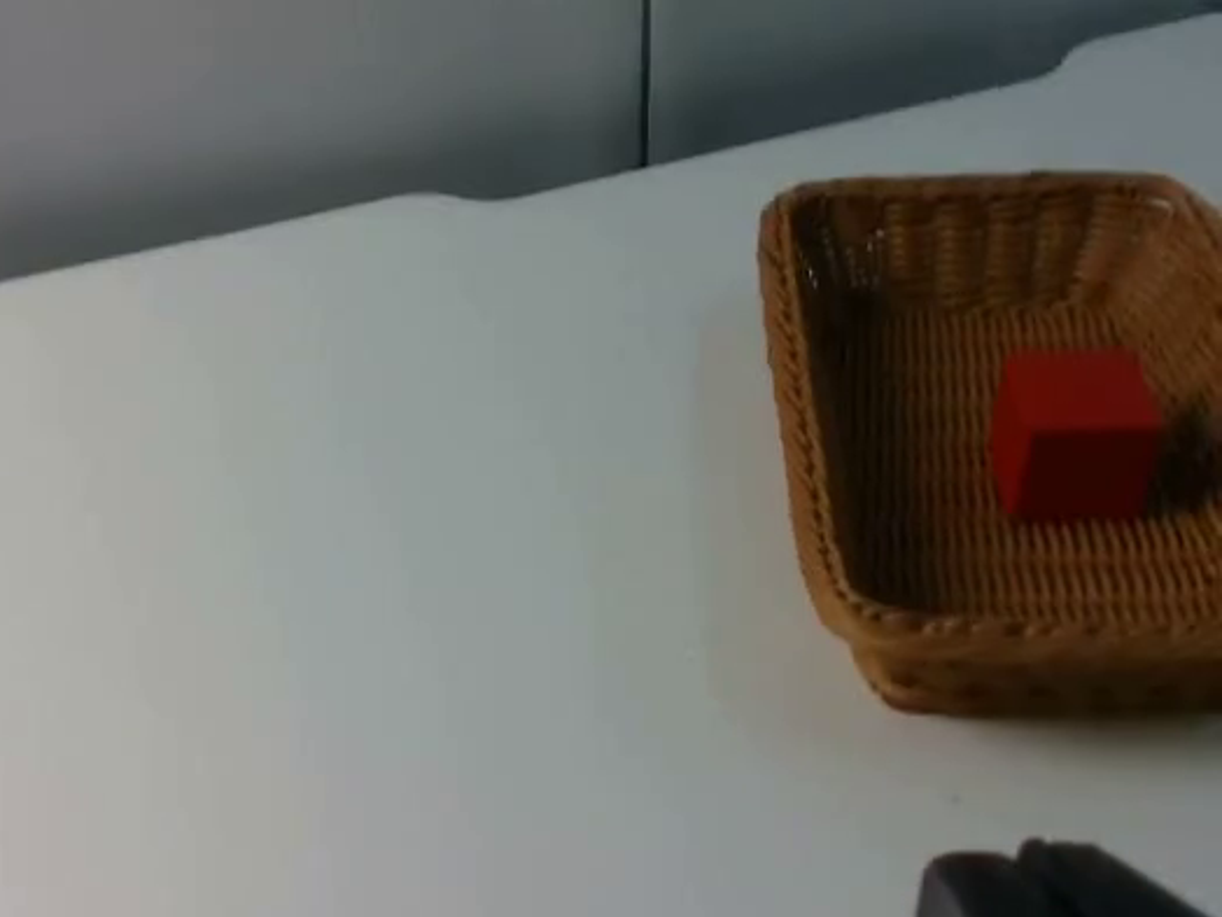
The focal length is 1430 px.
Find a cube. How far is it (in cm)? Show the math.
Pixel: (1078, 435)
Edge pixels: (989, 439), (1160, 433)
Span in the image = √((1160 - 989)² + (439 - 433)²) = 171 px
Real span ≈ 6.6 cm
Depth = focal length × real span / span in the image = 1430 × 6.6 / 171 = 55.2 cm
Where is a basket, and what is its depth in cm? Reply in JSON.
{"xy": [798, 430], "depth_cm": 56.1}
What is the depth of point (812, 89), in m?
0.885
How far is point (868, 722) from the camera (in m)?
0.526
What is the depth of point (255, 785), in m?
0.531
